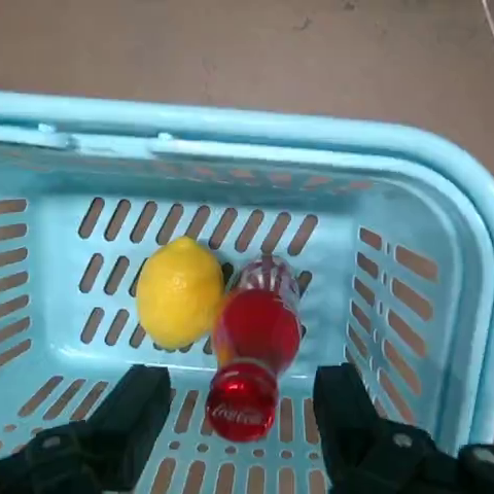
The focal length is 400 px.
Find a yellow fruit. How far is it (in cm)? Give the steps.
Pixel: (180, 280)
Edge pixels: (141, 322), (218, 264)
Size in the image = sqrt((218 - 141)^2 + (322 - 264)^2) = 96 px
True size ≈ 7.0 cm
Distance from the camera = focal length * true size / size in the image = 400 * 7.0 / 96 = 29.2 cm
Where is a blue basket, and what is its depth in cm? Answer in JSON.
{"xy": [62, 190], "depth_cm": 32.2}
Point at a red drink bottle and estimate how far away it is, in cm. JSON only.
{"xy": [256, 337], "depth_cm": 19.5}
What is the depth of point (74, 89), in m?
0.31
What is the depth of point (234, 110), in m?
0.14
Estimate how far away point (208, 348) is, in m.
0.35
